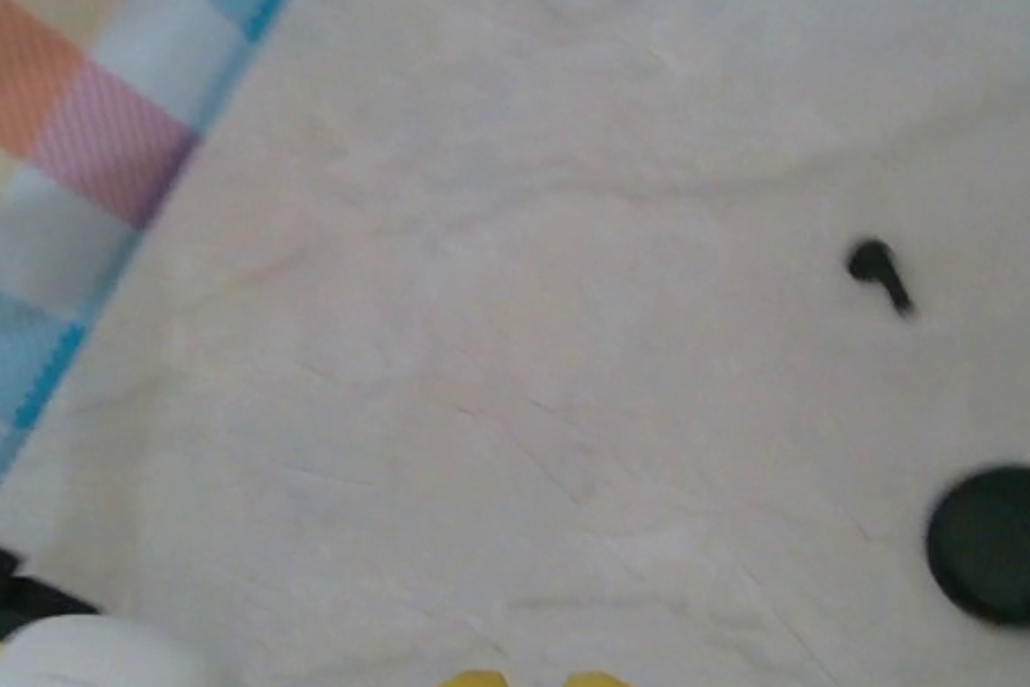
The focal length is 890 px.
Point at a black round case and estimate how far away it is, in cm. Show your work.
Pixel: (1022, 545)
Endpoints: (1017, 464), (1017, 627)
Size in pixels = 627 - 464 = 163 px
Physical size ≈ 4.8 cm
Depth = focal length · physical size / size in pixels = 890 · 4.8 / 163 = 26.2 cm
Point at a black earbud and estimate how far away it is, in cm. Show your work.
Pixel: (877, 272)
Endpoints: (852, 247), (907, 291)
Size in pixels = √((907 - 852)² + (291 - 247)²) = 70 px
Physical size ≈ 2.6 cm
Depth = focal length · physical size / size in pixels = 890 · 2.6 / 70 = 33.1 cm
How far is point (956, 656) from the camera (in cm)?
27.1
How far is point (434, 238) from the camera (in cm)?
46.6
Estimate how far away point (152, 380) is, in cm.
55.9
